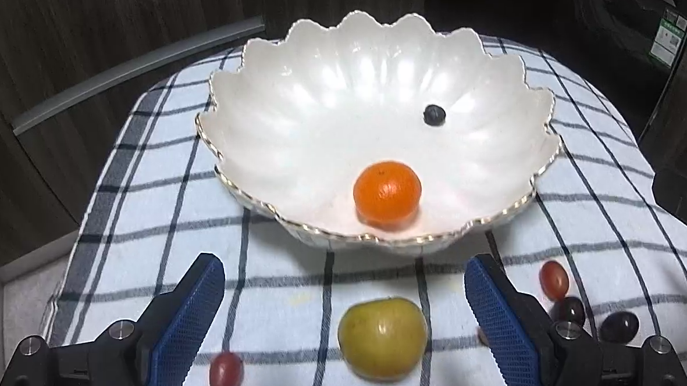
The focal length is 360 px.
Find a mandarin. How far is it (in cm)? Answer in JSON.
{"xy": [387, 195], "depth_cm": 22.9}
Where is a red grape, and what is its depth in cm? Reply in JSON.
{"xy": [227, 375], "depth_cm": 17.0}
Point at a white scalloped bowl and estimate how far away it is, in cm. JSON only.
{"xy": [291, 93], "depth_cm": 35.0}
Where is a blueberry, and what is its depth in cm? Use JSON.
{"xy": [433, 114], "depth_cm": 32.4}
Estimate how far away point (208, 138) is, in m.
0.237
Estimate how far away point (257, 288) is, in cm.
22.5
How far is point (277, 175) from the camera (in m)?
0.282
